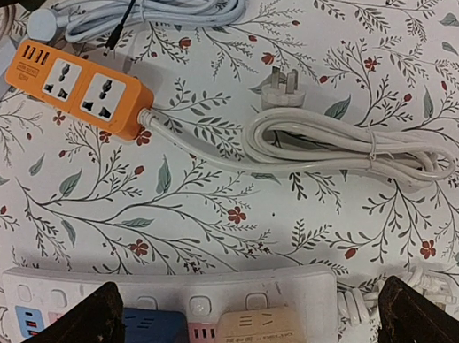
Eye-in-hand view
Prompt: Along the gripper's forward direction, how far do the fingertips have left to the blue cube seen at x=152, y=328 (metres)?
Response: approximately 0.04 m

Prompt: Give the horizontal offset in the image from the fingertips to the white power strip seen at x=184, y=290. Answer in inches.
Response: left: 2 in

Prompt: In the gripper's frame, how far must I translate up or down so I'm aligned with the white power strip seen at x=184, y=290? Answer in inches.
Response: down: 4 in

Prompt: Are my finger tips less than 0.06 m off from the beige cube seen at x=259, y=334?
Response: no

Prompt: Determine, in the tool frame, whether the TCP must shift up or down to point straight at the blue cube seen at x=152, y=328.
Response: down

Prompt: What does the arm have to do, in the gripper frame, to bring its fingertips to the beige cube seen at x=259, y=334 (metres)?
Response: right: 0.01 m, down: 0.08 m and forward: 0.03 m

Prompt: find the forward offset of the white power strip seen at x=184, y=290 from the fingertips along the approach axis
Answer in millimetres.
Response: approximately 77 mm

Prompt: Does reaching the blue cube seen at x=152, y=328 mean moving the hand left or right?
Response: left

